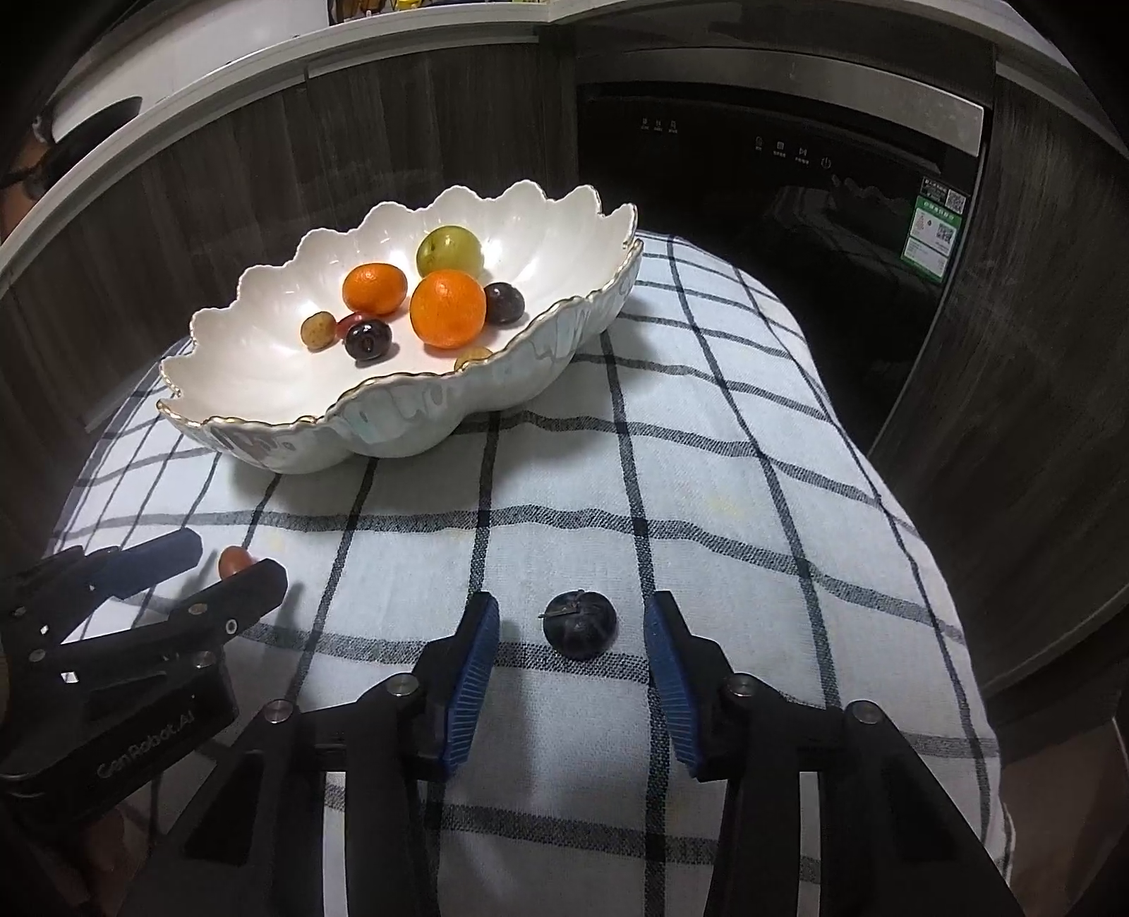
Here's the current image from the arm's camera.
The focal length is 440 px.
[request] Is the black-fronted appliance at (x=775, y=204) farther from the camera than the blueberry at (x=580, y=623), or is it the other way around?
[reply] The black-fronted appliance.
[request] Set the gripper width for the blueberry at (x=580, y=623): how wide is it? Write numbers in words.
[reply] Two centimetres.
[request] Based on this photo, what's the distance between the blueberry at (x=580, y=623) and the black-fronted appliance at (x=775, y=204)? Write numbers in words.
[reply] Forty-six centimetres.
